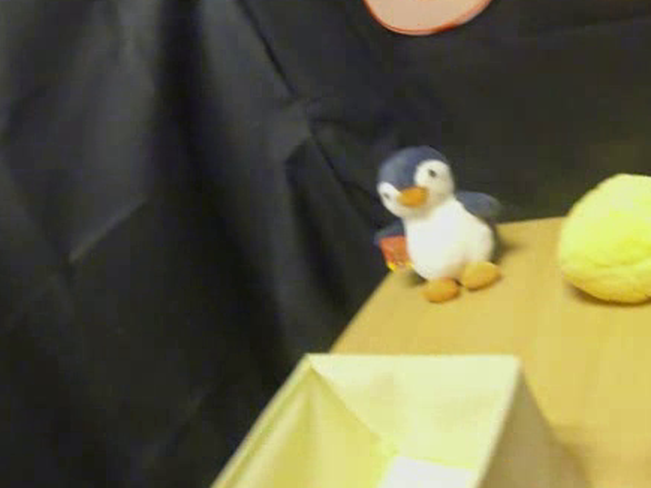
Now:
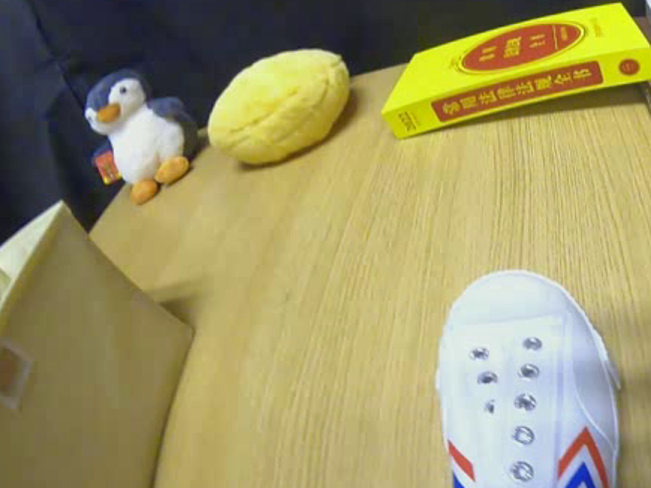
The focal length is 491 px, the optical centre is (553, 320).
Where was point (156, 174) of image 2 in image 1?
[461, 276]
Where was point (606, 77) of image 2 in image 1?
out of view
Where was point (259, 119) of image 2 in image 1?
[634, 260]
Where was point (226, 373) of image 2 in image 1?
out of view
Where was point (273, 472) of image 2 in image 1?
out of view
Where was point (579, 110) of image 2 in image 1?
out of view
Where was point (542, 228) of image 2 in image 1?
out of view
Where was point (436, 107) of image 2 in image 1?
out of view
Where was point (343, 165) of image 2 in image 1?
out of view
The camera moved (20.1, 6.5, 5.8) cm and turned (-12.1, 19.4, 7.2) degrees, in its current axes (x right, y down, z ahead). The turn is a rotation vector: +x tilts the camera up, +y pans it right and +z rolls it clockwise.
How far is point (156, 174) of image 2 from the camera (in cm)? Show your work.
In image 1: (461, 276)
Lens distortion: too large to triangulate
Estimated depth ≈ 47.5 cm
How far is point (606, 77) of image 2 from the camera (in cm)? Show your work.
In image 1: out of view, so can't triangulate
Estimated depth ≈ 37.9 cm
